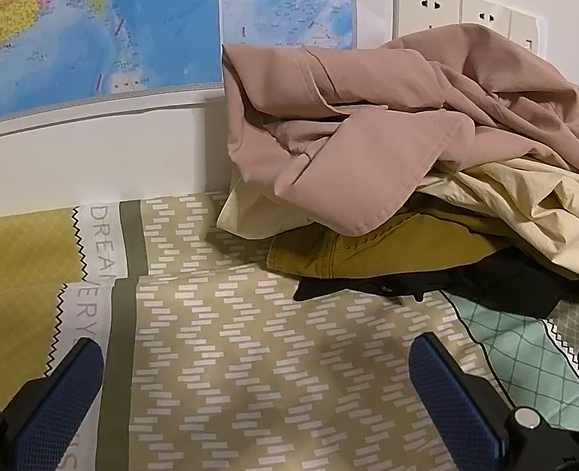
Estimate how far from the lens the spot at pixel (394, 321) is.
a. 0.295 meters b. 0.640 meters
a.
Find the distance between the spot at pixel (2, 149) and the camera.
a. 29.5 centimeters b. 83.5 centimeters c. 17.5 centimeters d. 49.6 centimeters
a.
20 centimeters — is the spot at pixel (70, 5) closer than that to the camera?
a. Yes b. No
b.
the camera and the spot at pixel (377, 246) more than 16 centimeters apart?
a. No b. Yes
b.
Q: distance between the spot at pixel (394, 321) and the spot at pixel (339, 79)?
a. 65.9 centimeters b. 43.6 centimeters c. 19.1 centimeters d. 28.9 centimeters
c.
